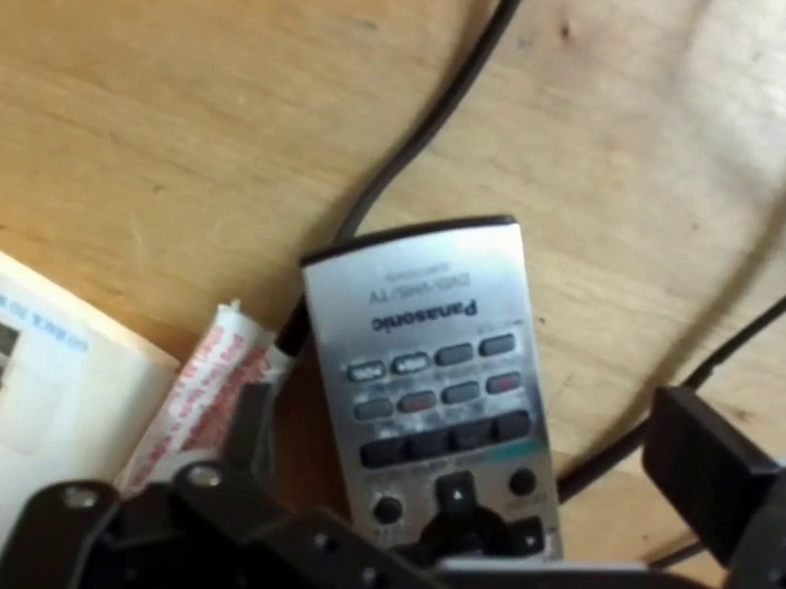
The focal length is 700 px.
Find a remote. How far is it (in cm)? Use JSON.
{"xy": [440, 378], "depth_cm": 15.9}
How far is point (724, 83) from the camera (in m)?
0.183
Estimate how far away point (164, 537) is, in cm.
11.1
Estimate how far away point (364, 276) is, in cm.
15.6
